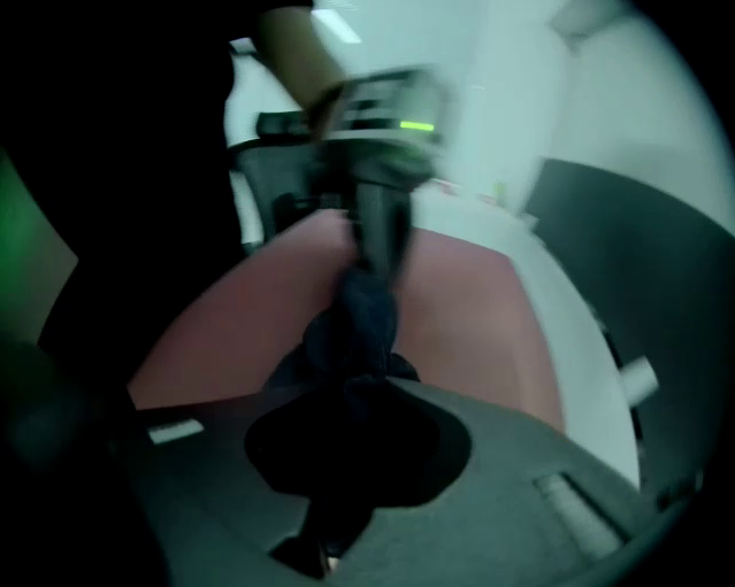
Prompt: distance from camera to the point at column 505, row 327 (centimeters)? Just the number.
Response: 16

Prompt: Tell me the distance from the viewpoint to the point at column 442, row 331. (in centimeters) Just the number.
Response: 16

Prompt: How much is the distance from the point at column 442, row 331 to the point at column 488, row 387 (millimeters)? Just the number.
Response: 64

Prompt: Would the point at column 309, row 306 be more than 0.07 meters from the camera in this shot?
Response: Yes

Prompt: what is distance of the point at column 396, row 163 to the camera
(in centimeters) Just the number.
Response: 11

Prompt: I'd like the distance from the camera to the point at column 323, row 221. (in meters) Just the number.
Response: 0.31

